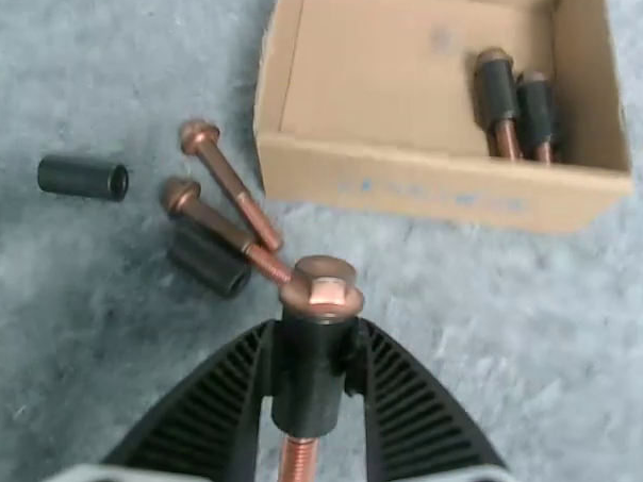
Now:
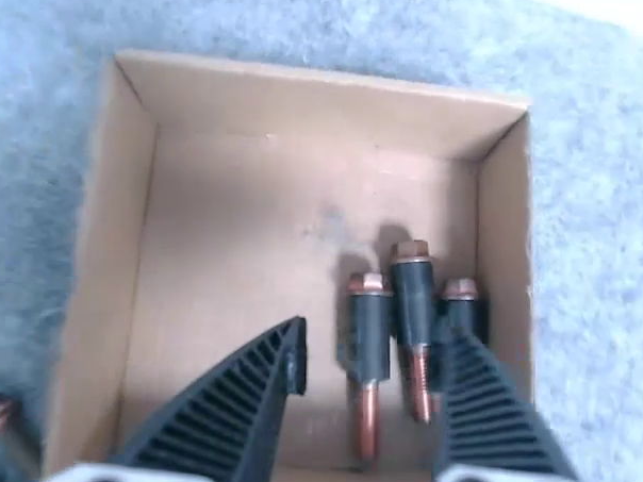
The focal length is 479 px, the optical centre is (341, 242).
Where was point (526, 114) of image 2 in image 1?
out of view
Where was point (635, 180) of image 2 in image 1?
out of view
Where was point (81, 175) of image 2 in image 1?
[269, 6]
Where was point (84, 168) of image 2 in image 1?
[271, 3]
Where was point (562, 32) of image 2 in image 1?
out of view
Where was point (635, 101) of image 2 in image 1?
out of view
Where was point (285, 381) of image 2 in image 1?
on the gripper
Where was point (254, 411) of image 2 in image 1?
on the gripper
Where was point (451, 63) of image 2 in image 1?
out of view
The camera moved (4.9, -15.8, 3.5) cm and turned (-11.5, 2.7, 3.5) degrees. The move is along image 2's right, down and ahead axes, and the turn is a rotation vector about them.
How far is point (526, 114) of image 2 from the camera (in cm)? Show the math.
In image 1: out of view, so can't triangulate
Depth ~ 18.4 cm
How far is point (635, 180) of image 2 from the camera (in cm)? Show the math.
In image 1: out of view, so can't triangulate
Depth ~ 23.6 cm
